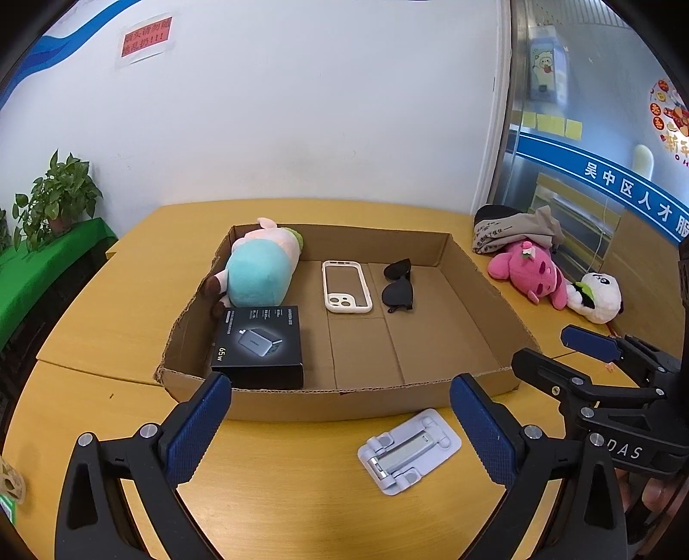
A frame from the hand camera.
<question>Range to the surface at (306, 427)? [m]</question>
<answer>0.26</answer>
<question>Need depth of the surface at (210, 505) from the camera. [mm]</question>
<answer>170</answer>
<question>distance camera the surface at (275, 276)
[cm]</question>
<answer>34</answer>
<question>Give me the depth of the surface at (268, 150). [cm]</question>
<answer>79</answer>
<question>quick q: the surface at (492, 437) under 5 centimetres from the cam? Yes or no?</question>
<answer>no</answer>
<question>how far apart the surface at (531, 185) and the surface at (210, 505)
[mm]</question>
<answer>1258</answer>
